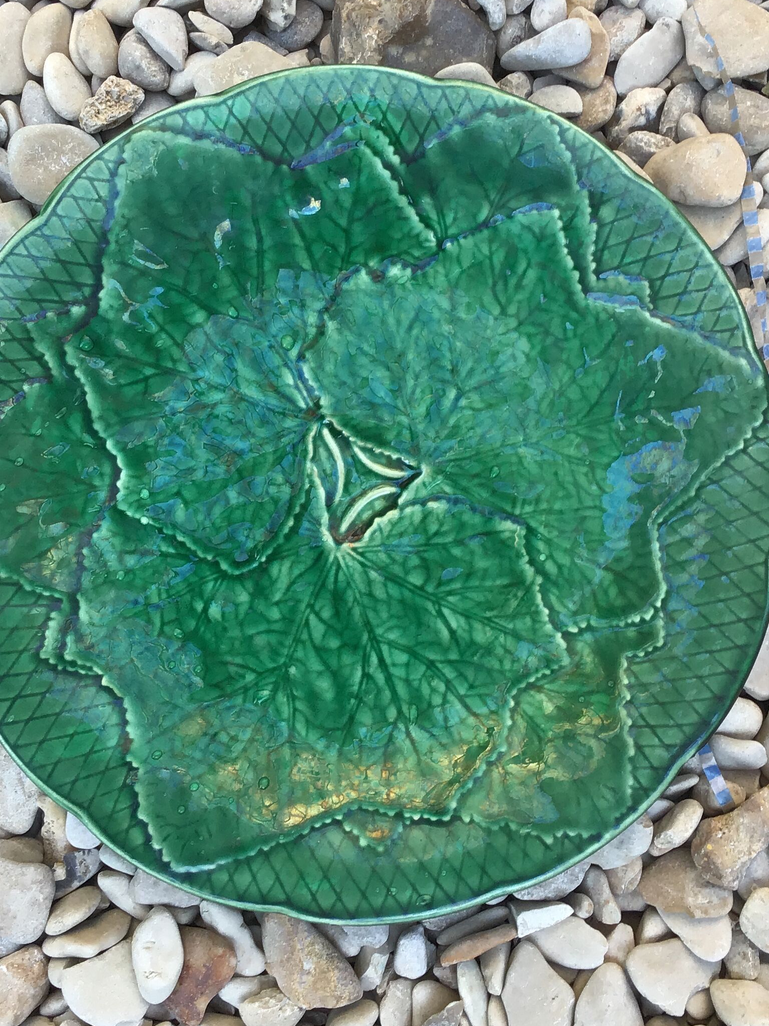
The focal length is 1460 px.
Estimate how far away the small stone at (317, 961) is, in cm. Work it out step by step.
Edges: (264, 914), (342, 1006)
Real span ≈ 3.4 cm
Span in the image = √((342 − 264)² + (1006 − 914)²) = 121 px
Distance = focal length × real span / span in the image = 1460 × 3.4 / 121 = 41.0 cm
